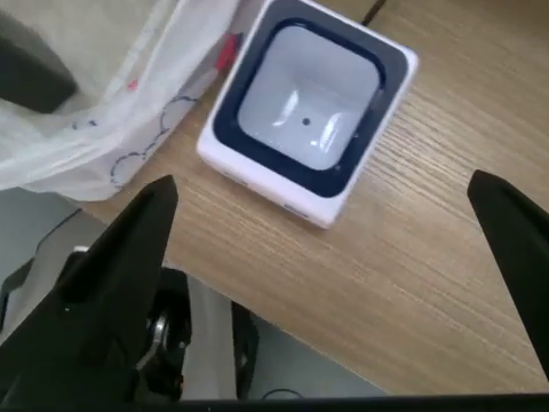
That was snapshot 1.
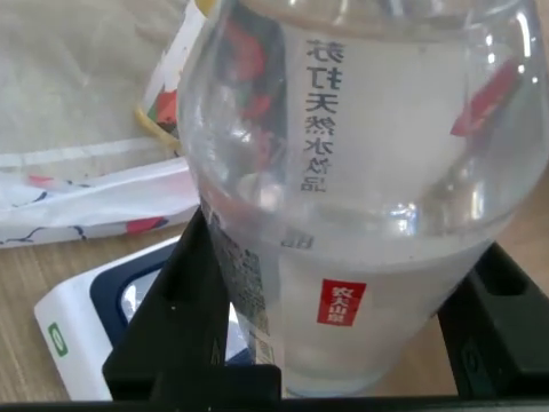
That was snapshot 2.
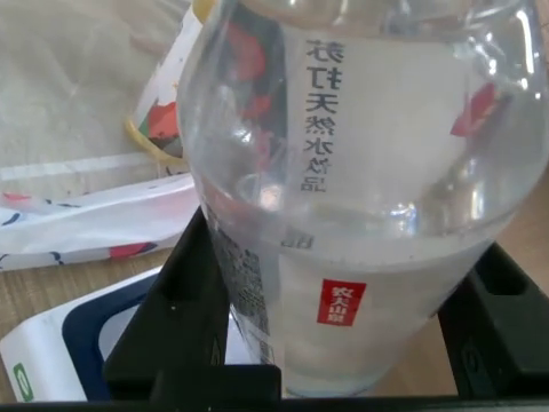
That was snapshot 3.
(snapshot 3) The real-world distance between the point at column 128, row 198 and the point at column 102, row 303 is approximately six centimetres.
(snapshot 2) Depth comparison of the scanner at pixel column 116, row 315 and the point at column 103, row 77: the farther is the point at column 103, row 77.
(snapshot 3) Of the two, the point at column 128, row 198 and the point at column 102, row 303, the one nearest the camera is the point at column 102, row 303.
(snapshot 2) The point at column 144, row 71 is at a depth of thirty-three centimetres.
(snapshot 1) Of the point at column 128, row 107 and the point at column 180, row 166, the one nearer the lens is the point at column 128, row 107.
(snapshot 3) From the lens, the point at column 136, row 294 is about nineteen centimetres away.
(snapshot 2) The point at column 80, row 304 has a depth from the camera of nineteen centimetres.
